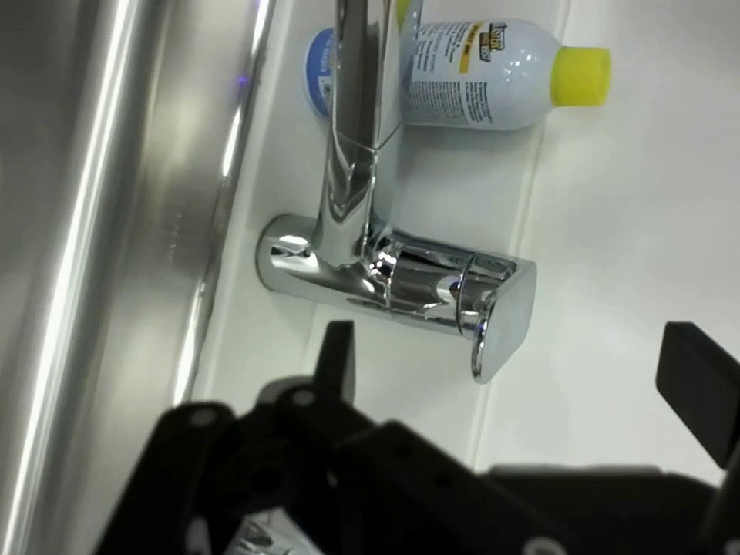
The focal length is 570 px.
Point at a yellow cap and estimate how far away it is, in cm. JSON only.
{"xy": [581, 66], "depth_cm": 32.9}
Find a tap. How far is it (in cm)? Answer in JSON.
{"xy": [338, 259], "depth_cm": 35.0}
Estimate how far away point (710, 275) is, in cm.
35.0
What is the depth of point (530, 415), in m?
0.398
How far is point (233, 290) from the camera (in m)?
0.400
